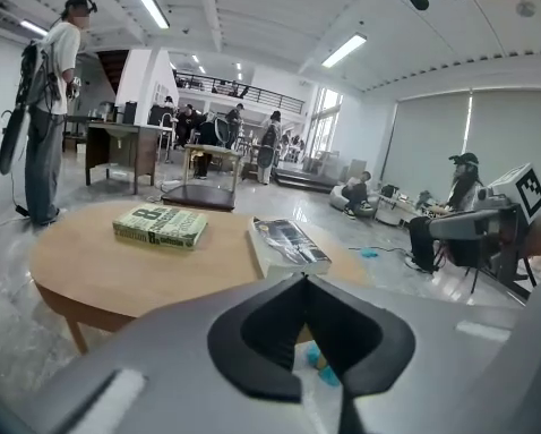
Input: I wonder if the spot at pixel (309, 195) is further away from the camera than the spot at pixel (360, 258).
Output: yep
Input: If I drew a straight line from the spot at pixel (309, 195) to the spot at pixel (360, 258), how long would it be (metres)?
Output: 2.18
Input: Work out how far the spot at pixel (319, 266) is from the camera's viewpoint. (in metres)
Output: 0.44
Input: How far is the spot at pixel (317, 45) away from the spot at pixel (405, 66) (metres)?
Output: 1.74
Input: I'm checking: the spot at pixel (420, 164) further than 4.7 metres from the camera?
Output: nope
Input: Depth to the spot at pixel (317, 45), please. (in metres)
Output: 2.11
